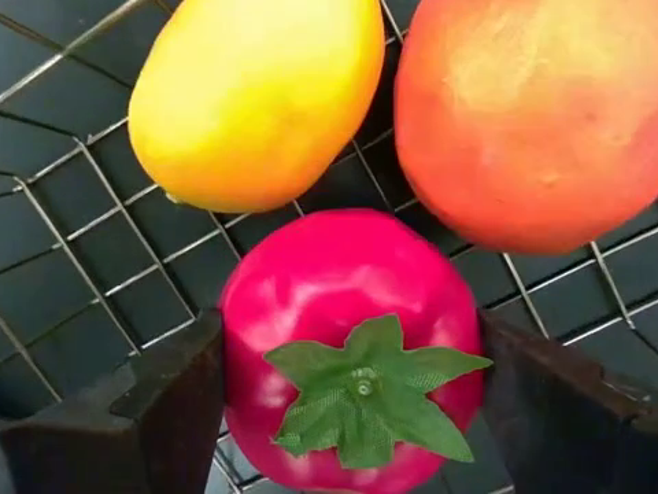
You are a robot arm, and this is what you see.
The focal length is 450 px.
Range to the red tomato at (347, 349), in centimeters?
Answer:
8.8
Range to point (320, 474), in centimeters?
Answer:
9.7
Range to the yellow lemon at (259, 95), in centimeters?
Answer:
9.8
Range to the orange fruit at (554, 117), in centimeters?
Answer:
8.8
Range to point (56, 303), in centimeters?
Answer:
17.3
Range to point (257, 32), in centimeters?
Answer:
9.7
